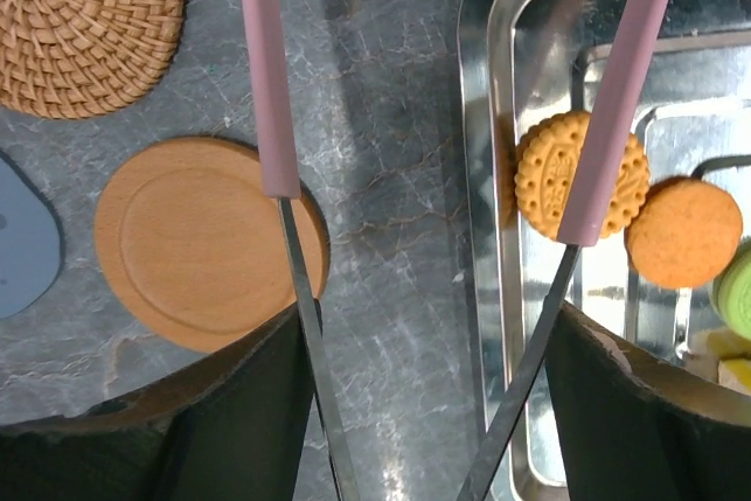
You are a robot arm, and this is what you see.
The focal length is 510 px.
1. If I nudge the orange biscuit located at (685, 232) horizontally to decrease its separation from the gripper, does it move right or left?
A. right B. left
B
2. To get farther from the orange biscuit, which way should the gripper slide sideways in the camera's view, right or left?
A. left B. right
A
3. Laying a cloth over one half of the frame, right or left, which half leaves the part of the round wooden coaster located at (189, 236) uncovered?
A. left B. right
B
